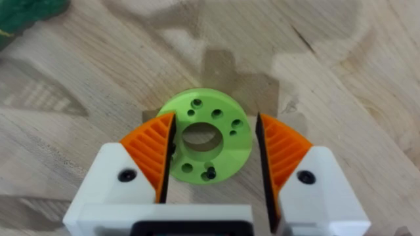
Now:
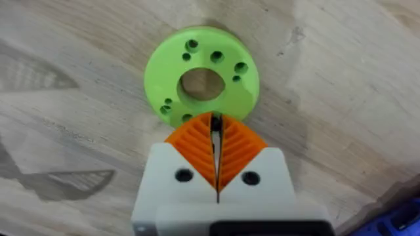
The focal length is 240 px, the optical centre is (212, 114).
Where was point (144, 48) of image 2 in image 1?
[161, 93]
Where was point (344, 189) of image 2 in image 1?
out of view
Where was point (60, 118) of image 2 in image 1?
[58, 142]
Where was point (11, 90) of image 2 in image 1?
[19, 106]
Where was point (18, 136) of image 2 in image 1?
[5, 152]
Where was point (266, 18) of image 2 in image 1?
[268, 90]
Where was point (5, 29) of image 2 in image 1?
[37, 53]
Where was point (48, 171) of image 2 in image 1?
[22, 195]
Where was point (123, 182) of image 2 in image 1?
hidden
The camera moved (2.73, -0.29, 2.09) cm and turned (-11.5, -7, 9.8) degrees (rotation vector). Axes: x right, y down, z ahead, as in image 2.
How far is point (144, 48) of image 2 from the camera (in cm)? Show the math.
Same point in image 1: (161, 93)
Lens distortion: small
Corrected for the turn = (161, 93) rotated by (11.5, 7, -9.8) degrees = (183, 51)
Parallax in x = 183 − 144 = 39 px
Pixels from centre = 183 − 212 = -29 px
Depth = (focal length × move right − pixels from centre × move ahead) / parallax = (240 × 2.73 − (-29) × 2.09) / 39 = (655.2 − (-60.61)) / 39 = 715.81 / 39 = 18.4 cm
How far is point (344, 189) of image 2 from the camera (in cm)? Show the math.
Same point in image 1: out of view, so can't triangulate
Depth by eye ≈ 27.1 cm
